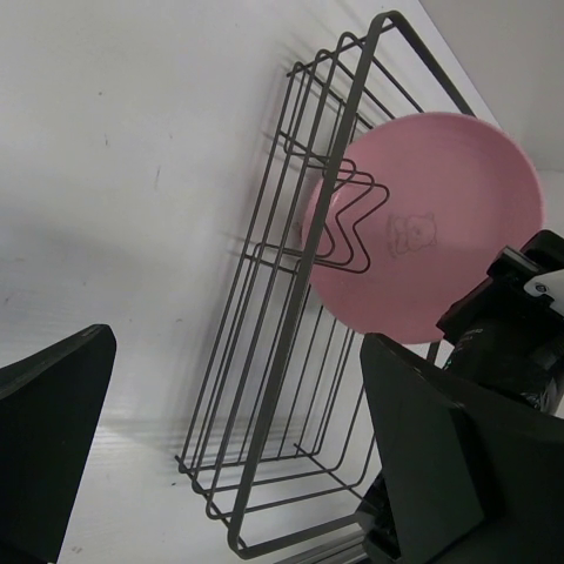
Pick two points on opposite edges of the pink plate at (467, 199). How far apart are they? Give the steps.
Actual size ≈ 20.2 cm
Edges: (331, 312), (497, 130)
Apparent size = sqrt((497 - 331)^2 + (312 - 130)^2) = 246 px
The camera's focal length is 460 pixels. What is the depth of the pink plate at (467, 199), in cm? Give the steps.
Distance from the camera = focal length * actual size / apparent size = 460 * 20.2 / 246 = 37.8 cm
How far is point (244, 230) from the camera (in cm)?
41.4
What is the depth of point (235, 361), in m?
0.43
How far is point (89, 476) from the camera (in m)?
0.35
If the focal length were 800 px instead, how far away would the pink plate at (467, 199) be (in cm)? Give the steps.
Distance from the camera = focal length * actual size / apparent size = 800 * 20.2 / 246 = 65.7 cm
